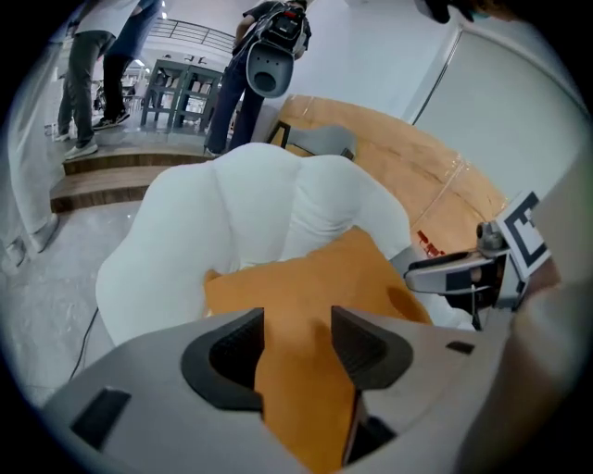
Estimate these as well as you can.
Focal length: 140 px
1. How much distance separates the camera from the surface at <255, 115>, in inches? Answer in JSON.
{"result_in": 35.8}
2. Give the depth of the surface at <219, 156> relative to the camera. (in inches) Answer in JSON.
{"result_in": 39.0}
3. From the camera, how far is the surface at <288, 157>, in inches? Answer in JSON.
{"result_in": 14.3}
